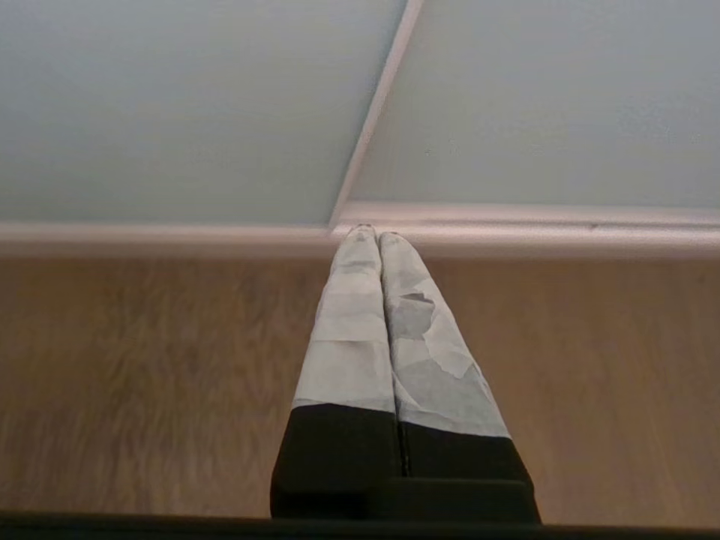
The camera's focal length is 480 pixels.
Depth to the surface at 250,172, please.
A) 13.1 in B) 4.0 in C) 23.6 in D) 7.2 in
C)
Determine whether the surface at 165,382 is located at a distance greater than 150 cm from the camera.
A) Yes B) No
B)
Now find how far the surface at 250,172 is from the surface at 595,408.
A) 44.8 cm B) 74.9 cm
B)
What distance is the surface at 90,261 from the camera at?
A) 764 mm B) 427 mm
A)
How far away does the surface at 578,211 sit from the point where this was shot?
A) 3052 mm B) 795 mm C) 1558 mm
B)
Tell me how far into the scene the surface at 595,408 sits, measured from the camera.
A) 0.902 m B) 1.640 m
A)
